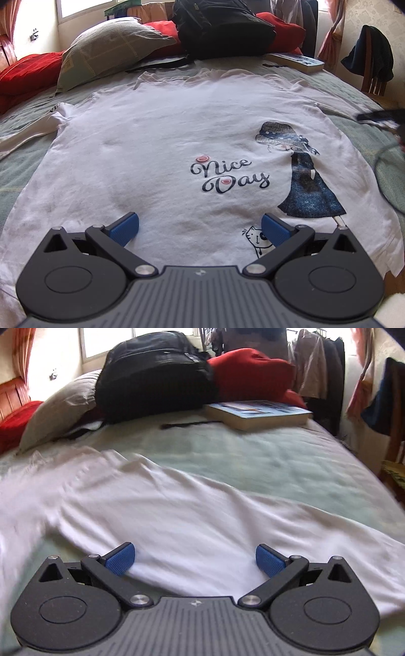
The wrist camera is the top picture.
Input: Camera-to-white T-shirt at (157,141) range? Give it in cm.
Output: 22
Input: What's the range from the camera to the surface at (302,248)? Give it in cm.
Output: 7
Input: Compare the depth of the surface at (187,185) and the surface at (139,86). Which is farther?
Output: surface at (139,86)
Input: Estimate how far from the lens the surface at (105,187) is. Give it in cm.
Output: 17
